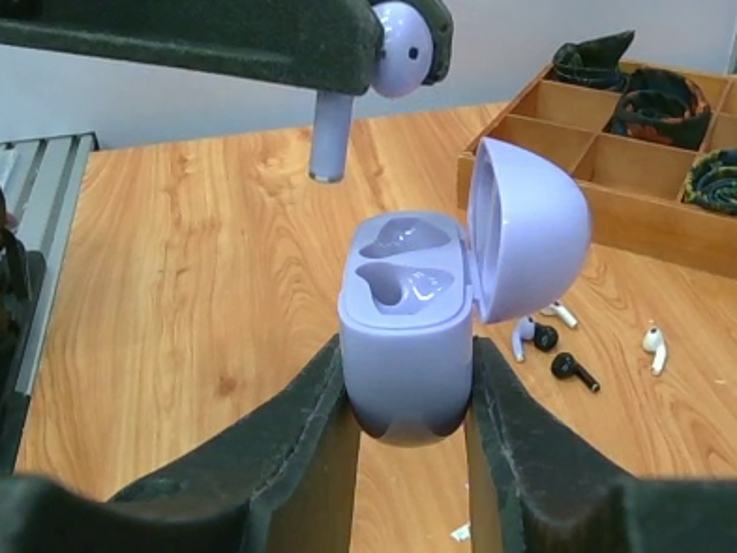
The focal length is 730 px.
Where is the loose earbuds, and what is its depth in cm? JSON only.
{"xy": [574, 370], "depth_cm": 45.0}
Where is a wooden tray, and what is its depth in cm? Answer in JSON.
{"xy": [696, 244], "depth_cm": 53.0}
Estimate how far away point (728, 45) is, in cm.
85.1
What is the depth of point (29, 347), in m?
0.47
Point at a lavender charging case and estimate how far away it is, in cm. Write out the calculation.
Location: (406, 317)
Edge pixels: (350, 399), (541, 158)
Apparent span = sqrt((541 - 350)**2 + (399 - 158)**2) = 308 px
Physical span ~ 4.7 cm
Distance = focal length * physical span / apparent span = 730 * 4.7 / 308 = 11.1 cm
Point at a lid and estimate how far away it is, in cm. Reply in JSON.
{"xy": [531, 229], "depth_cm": 10.3}
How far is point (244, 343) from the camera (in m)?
0.48
